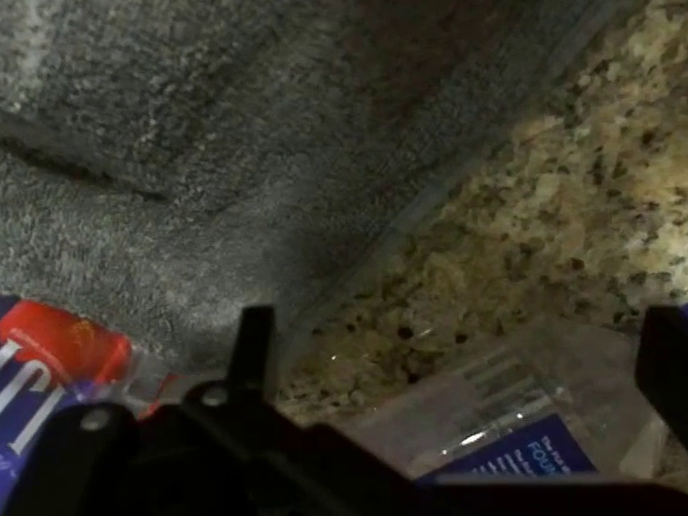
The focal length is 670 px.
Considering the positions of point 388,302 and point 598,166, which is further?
point 388,302

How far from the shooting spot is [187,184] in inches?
8.76

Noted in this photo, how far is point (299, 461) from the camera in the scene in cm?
9.0

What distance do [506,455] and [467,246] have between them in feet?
0.262

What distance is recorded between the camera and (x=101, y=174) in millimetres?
226

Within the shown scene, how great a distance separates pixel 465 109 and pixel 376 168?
3.5 centimetres

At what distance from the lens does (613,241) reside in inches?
9.99

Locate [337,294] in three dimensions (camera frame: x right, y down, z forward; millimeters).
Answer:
(-3, 15, 266)

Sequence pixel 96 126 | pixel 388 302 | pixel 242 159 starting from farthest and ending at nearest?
pixel 388 302, pixel 242 159, pixel 96 126

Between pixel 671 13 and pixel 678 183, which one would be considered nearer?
pixel 671 13

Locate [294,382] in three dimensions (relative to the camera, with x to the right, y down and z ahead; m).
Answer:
(-0.023, 0.057, 0.305)

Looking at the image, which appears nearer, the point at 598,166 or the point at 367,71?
the point at 367,71

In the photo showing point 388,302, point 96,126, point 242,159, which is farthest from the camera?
point 388,302

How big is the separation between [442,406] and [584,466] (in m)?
0.061

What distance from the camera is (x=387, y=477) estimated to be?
0.288ft

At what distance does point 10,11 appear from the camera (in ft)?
0.506

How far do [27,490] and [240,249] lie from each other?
0.167 m

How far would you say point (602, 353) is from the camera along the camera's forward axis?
238 mm

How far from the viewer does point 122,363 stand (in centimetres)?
24.9

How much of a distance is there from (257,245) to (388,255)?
0.051 m

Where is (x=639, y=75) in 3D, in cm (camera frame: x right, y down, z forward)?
(9.8, -6.1, 22.5)

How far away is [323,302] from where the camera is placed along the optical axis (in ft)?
0.870
